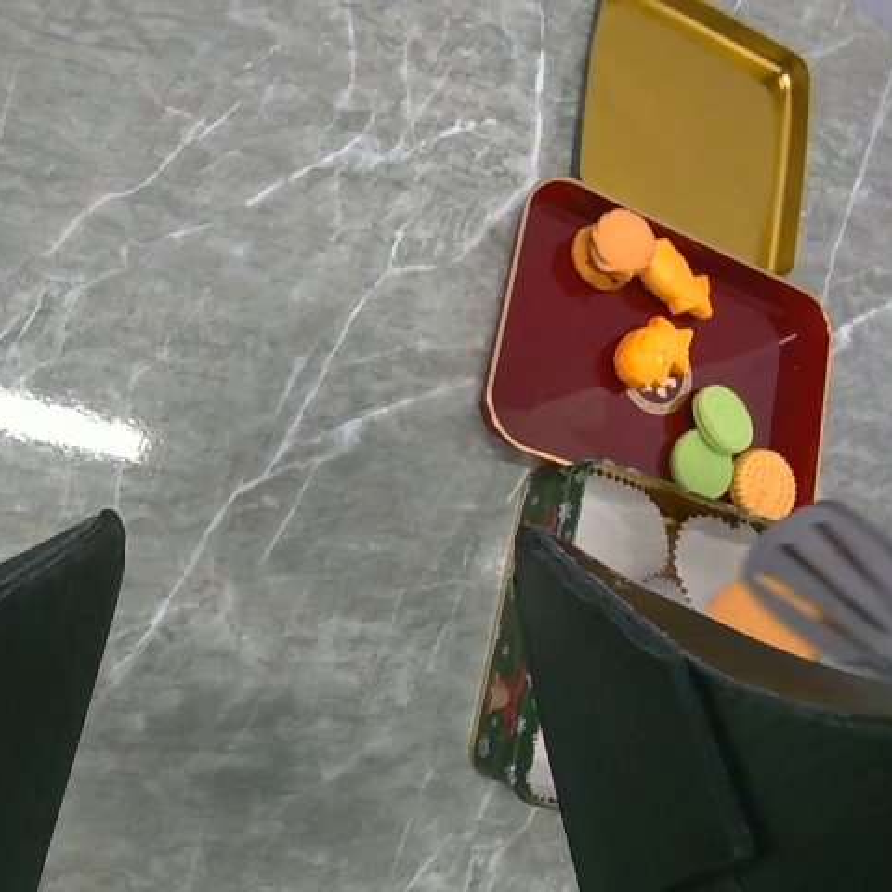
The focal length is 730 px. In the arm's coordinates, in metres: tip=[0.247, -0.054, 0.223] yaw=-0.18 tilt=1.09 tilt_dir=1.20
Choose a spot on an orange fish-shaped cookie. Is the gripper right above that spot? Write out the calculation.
Orange fish-shaped cookie: at (655, 352)
Spot straight below the gripper: (180, 558)
Offset right in the picture ≈ 0.265 m
Offset up in the picture ≈ 0.124 m
Picture right, in the arm's axes = (cos(yaw), sin(yaw)) = (cos(-0.18), sin(-0.18)) = (0.984, -0.179)
Picture up, in the arm's axes = (-sin(yaw), cos(yaw)) = (0.179, 0.984)
Move = offset right × picture right + offset up × picture up = 0.265 × (0.984, -0.179) + 0.124 × (0.179, 0.984) = (0.283, 0.075) m
Goal = tip + move = (0.247, -0.054) + (0.283, 0.075) = (0.530, 0.021) m
Length of the move = √(0.283² + 0.075²) = 0.293 m
Lined up (within 0.02 m)? 0.293 ≥ 0.02, so no
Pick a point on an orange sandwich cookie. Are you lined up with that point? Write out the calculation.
Orange sandwich cookie: at (614, 249)
Spot straight below the gripper: (180, 558)
Offset right in the picture ≈ 0.233 m
Offset up in the picture ≈ 0.181 m
Picture right, in the arm's axes = (cos(yaw), sin(yaw)) = (cos(-0.18), sin(-0.18)) = (0.984, -0.179)
Picture up, in the arm's axes = (-sin(yaw), cos(yaw)) = (0.179, 0.984)
Move = offset right × picture right + offset up × picture up = 0.233 × (0.984, -0.179) + 0.181 × (0.179, 0.984) = (0.262, 0.136) m
Goal = tip + move = (0.247, -0.054) + (0.262, 0.136) = (0.509, 0.082) m
Length of the move = √(0.262² + 0.136²) = 0.295 m
Lined up (within 0.02 m)? 0.295 ≥ 0.02, so no
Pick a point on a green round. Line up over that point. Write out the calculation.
Green round: at (721, 413)
Spot straight below the gripper: (180, 558)
Offset right in the picture ≈ 0.319 m
Offset up in the picture ≈ 0.094 m
Picture right, in the arm's axes = (cos(yaw), sin(yaw)) = (cos(-0.18), sin(-0.18)) = (0.984, -0.179)
Picture up, in the arm's axes = (-sin(yaw), cos(yaw)) = (0.179, 0.984)
Move = offset right × picture right + offset up × picture up = 0.319 × (0.984, -0.179) + 0.094 × (0.179, 0.984) = (0.331, 0.035) m
Goal = tip + move = (0.247, -0.054) + (0.331, 0.035) = (0.578, -0.019) m
Length of the move = √(0.331² + 0.035²) = 0.333 m
Lined up already (within 0.02 m)? 0.333 ≥ 0.02, so no
